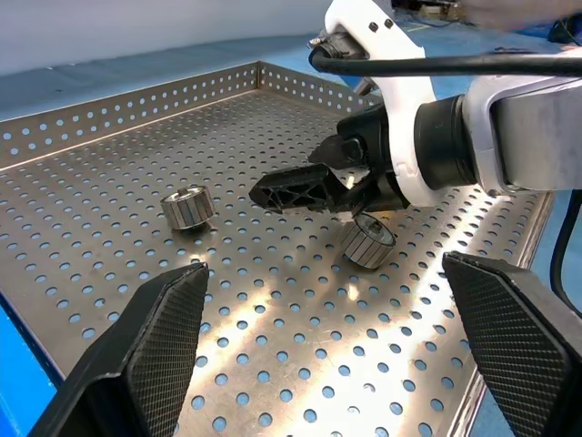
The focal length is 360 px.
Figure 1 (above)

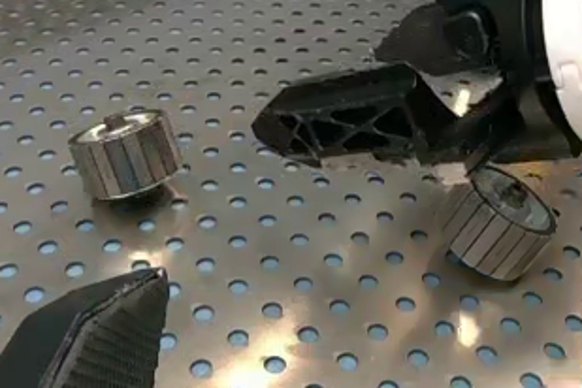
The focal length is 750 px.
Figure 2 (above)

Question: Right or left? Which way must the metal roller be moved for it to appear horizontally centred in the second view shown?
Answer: right

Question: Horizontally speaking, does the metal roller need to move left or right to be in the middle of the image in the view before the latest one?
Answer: right

